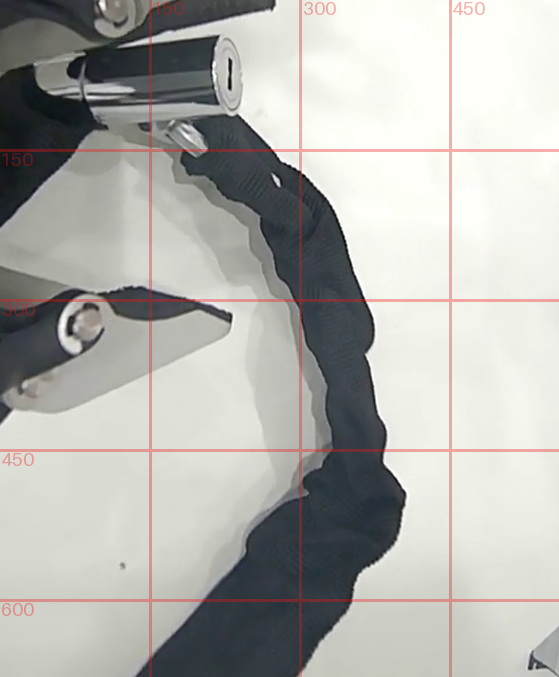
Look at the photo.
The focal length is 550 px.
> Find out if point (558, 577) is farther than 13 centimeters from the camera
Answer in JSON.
{"estimate": true}
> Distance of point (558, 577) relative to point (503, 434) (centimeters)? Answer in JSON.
{"estimate_cm": 7.5}
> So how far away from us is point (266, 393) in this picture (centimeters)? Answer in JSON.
{"estimate_cm": 19.0}
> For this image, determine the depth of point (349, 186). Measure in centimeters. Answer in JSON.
{"estimate_cm": 19.0}
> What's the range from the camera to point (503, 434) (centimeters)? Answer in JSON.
{"estimate_cm": 24.5}
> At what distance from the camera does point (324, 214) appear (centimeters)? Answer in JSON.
{"estimate_cm": 16.4}
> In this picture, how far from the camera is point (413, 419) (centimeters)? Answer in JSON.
{"estimate_cm": 22.1}
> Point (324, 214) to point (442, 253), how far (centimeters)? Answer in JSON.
{"estimate_cm": 7.0}
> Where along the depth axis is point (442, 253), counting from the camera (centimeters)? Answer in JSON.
{"estimate_cm": 21.4}
